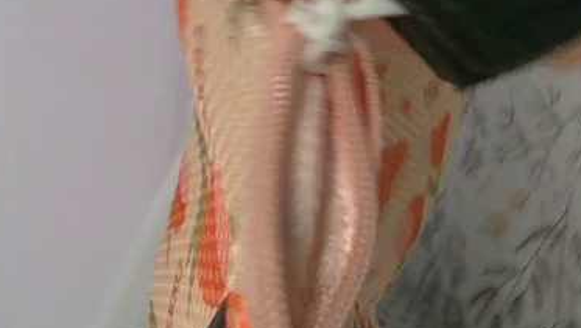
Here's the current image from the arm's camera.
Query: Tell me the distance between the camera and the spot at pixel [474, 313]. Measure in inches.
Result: Approx. 14.6 in
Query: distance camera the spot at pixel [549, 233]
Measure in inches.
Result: Approx. 13.5 in
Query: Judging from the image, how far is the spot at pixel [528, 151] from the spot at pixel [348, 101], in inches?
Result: Approx. 11.8 in
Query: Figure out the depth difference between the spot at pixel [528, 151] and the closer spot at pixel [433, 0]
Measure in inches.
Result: Approx. 11.2 in
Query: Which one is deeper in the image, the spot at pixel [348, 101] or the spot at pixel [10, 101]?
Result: The spot at pixel [10, 101]
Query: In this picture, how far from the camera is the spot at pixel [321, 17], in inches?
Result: Approx. 3.2 in
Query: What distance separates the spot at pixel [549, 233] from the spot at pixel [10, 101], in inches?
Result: Approx. 18.7 in
